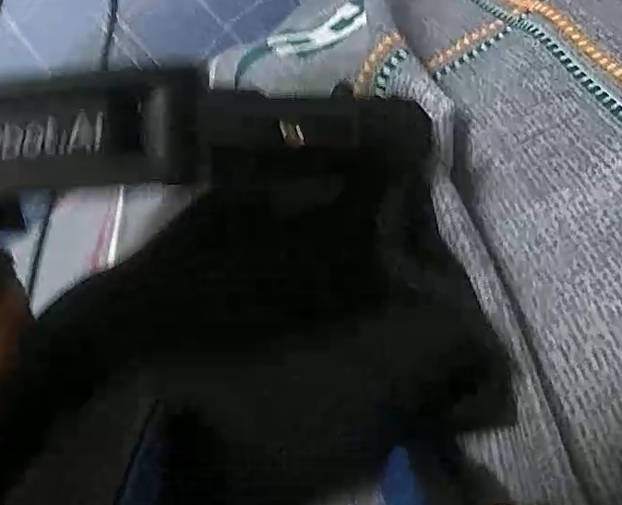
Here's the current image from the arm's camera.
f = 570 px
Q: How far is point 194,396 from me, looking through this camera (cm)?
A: about 13.1 cm
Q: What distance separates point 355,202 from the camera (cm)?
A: about 14.8 cm
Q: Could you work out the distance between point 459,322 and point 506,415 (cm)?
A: about 2.2 cm
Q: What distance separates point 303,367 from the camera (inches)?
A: about 4.9 in
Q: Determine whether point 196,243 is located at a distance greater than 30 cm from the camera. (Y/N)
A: N
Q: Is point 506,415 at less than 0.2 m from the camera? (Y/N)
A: Y
